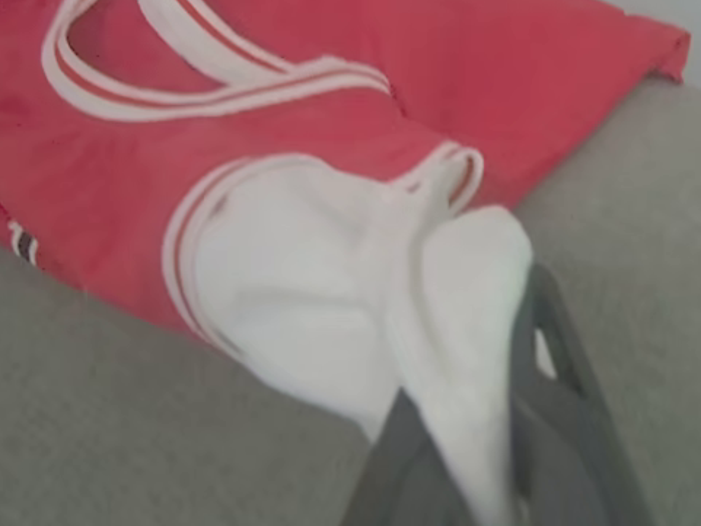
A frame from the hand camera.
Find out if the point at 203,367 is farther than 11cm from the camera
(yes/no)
yes
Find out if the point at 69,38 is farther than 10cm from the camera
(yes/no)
yes
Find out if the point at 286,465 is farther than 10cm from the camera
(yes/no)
yes
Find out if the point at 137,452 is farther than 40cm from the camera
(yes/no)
no
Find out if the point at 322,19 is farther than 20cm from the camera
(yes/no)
yes
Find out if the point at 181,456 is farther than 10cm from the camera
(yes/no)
yes
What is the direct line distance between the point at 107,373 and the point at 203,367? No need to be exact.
3cm
